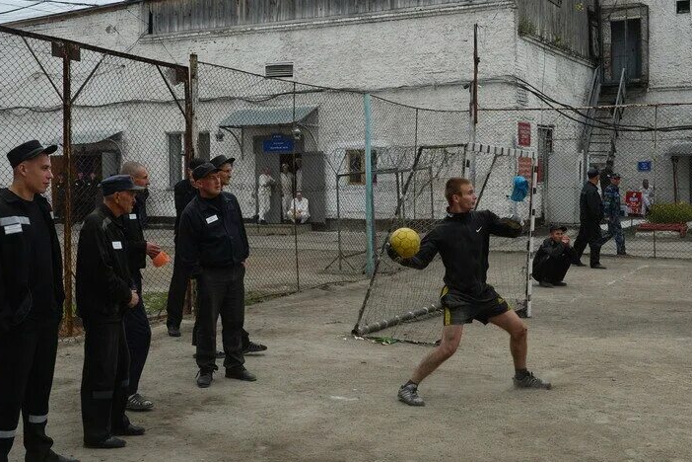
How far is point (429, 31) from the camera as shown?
22470 mm

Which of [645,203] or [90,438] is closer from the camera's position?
[90,438]

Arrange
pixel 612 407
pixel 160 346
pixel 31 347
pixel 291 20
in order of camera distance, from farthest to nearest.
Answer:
pixel 291 20 → pixel 160 346 → pixel 612 407 → pixel 31 347

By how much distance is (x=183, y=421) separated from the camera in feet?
19.4

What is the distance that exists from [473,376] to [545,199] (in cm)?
1662

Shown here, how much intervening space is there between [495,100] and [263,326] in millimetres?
13803

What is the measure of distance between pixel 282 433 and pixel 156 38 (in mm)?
23106

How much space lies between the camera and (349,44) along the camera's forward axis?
936 inches

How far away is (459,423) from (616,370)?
85.3 inches

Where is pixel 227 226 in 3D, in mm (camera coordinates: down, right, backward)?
(-37, -976, -7106)

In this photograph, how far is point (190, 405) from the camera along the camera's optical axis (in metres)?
6.33

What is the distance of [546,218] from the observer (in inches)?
918

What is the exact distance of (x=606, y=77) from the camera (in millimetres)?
27562

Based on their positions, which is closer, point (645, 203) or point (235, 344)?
point (235, 344)

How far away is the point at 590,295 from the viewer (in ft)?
39.8

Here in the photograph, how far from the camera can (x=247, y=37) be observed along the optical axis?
25349 mm

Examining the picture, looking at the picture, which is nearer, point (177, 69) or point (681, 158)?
point (177, 69)

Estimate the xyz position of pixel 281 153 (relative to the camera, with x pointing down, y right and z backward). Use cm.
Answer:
(-214, -178, -2384)

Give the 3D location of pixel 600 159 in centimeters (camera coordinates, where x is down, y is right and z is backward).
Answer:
(-215, 767, -2619)

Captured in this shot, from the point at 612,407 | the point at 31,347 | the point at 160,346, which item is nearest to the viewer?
the point at 31,347

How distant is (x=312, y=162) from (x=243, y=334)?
16607mm

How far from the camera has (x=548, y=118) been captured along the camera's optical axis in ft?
77.9

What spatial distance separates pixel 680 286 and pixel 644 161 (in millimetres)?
13827
